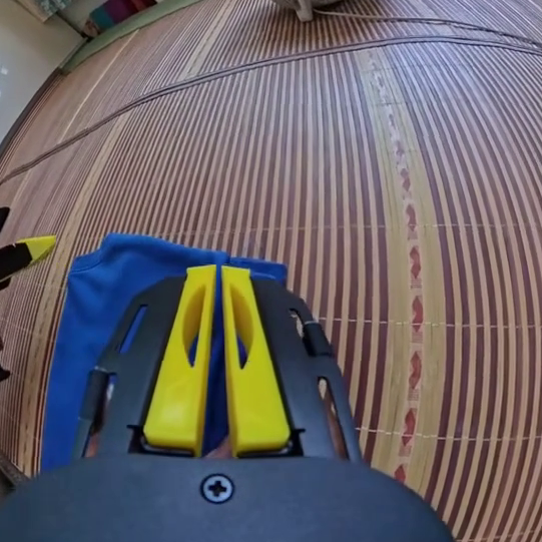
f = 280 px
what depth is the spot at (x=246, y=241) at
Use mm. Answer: Estimated at 323 mm.
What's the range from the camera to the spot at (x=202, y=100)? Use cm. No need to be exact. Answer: It's about 47 cm away.
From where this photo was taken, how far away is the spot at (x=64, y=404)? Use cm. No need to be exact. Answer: Somewhere near 27 cm.
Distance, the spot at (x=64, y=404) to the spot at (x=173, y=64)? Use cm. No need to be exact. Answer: Roughly 79 cm in a straight line.
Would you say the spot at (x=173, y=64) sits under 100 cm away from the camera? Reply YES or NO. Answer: YES.
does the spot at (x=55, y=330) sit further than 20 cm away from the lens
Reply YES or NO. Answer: YES.
